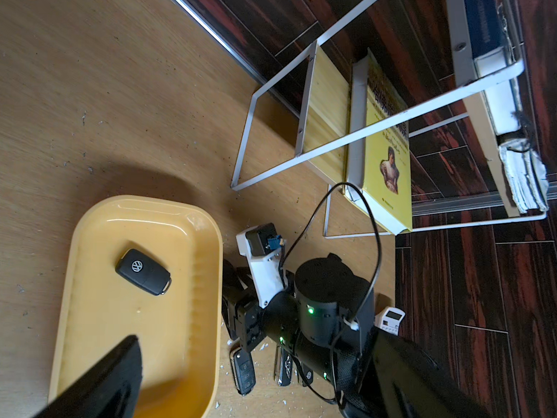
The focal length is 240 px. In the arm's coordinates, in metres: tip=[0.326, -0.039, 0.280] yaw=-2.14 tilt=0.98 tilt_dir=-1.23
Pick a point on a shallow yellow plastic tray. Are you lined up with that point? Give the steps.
Shallow yellow plastic tray: pixel (108, 309)
Spot straight below the gripper: (256, 345)
Offset right in the image: about 0.010 m (measured in the arm's xy plane; from this camera angle, the point appears left of the landing spot)
Offset up in the image: about -0.015 m (measured in the arm's xy plane; from this camera angle, the point appears above the landing spot)
Image right, in the arm's axes = (cos(yaw), sin(yaw)) = (cos(-2.14), sin(-2.14)) = (-0.539, -0.842)
Image up, in the arm's axes = (-sin(yaw), cos(yaw)) = (0.842, -0.539)
Move = offset right * image right + offset up * image up = 0.010 * (-0.539, -0.842) + (-0.015) * (0.842, -0.539) = (-0.018, 0.000) m
New position = tip + move = (0.326, -0.039) + (-0.018, 0.000) = (0.308, -0.039) m
Distance to move = sqrt((-0.018)^2 + 0.000^2) = 0.018 m
Lined up (within 0.02 m)? 0.018 < 0.02, so yes
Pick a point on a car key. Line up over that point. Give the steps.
Car key: pixel (137, 267)
Spot straight below the gripper: (256, 345)
Offset right in the image: about 0.031 m (measured in the arm's xy plane; from this camera angle, the point appears left of the landing spot)
Offset up in the image: about 0.032 m
Image right, in the arm's axes = (cos(yaw), sin(yaw)) = (cos(-2.14), sin(-2.14)) = (-0.539, -0.842)
Image up, in the arm's axes = (-sin(yaw), cos(yaw)) = (0.842, -0.539)
Move = offset right * image right + offset up * image up = 0.031 * (-0.539, -0.842) + 0.032 * (0.842, -0.539) = (0.010, -0.043) m
New position = tip + move = (0.326, -0.039) + (0.010, -0.043) = (0.336, -0.082) m
Distance to move = sqrt(0.010^2 + (-0.043)^2) = 0.044 m
Lined up before moving (within 0.02 m)? 0.044 >= 0.02, so no
